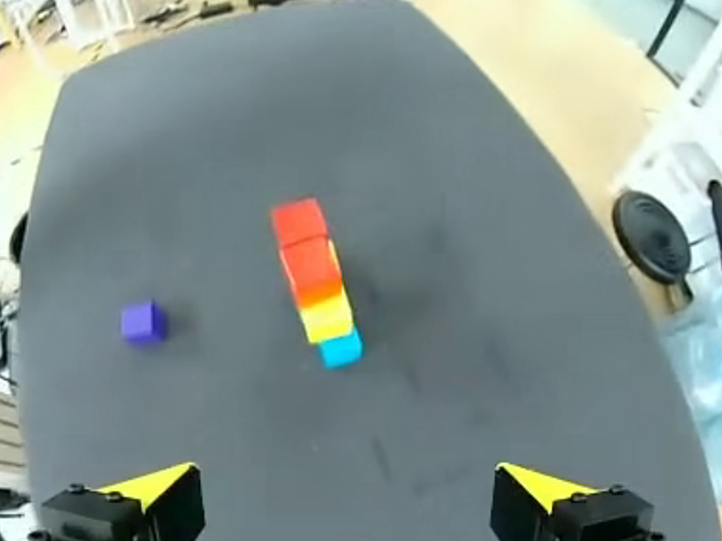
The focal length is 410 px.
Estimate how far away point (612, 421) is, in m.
0.334
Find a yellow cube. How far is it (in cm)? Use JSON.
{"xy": [331, 318], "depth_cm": 25.8}
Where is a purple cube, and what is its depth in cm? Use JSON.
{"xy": [144, 322], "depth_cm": 30.9}
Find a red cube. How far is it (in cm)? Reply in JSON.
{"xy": [297, 218], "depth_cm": 24.9}
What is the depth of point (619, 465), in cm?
31.8
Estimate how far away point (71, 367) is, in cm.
31.8
